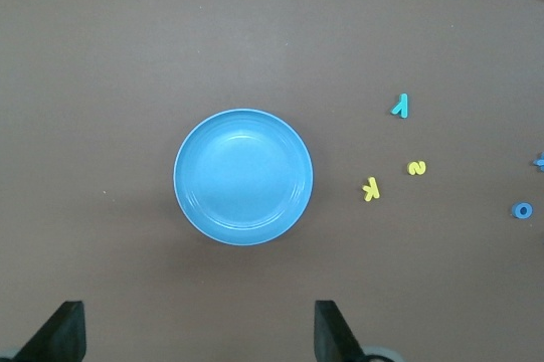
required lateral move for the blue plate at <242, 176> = Right
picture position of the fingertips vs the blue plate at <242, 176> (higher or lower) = Lower
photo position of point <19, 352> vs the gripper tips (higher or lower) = Lower
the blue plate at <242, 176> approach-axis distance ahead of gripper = 41 cm
